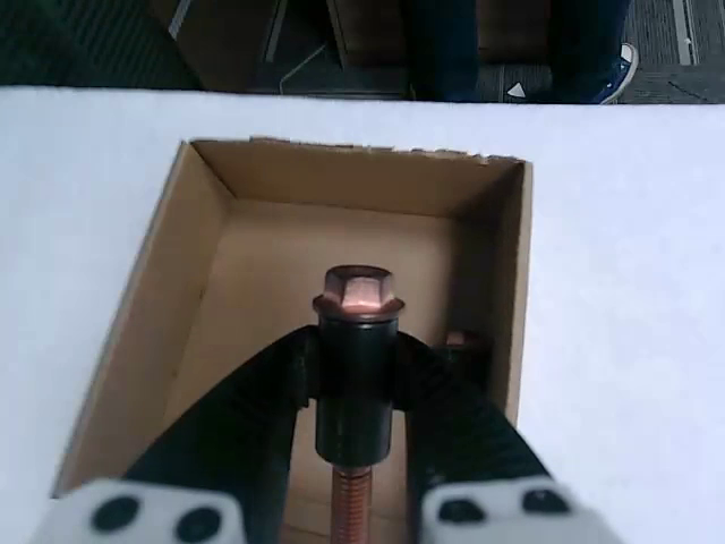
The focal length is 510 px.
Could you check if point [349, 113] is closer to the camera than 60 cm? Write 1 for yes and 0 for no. 1
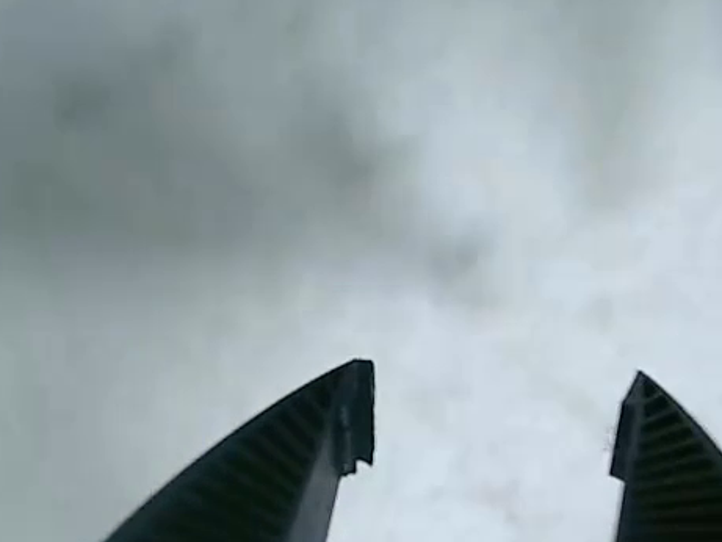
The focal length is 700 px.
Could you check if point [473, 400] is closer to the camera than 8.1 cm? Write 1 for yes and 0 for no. 0
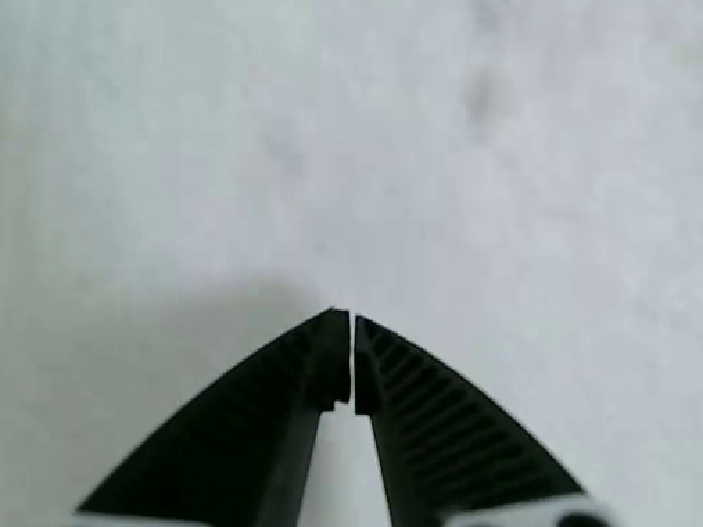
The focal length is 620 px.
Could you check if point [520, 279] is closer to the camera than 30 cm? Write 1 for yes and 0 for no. 1
